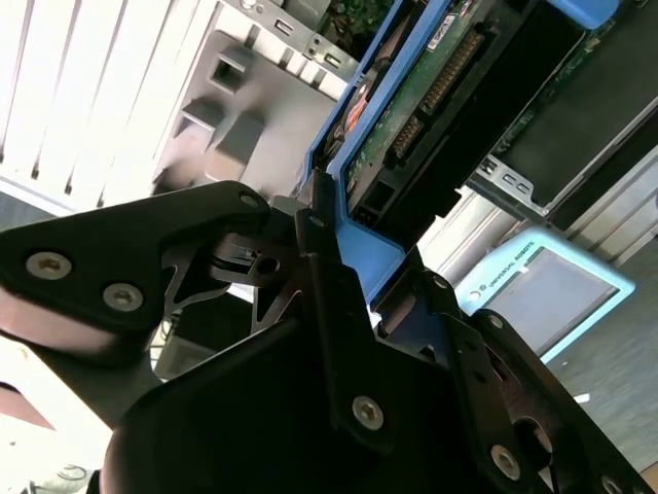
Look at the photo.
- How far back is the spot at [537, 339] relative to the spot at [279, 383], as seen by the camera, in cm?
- Something like 53.7 cm.
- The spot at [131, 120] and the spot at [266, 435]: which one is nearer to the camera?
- I'd say the spot at [266, 435].
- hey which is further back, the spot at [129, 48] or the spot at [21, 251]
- The spot at [129, 48] is deeper.
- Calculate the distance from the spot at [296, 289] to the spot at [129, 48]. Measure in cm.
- They're about 43.7 cm apart.
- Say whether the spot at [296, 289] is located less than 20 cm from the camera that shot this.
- yes
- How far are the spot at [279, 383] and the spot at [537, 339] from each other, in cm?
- Estimated: 63.8 cm.
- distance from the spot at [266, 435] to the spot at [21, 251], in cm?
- approx 5.0 cm
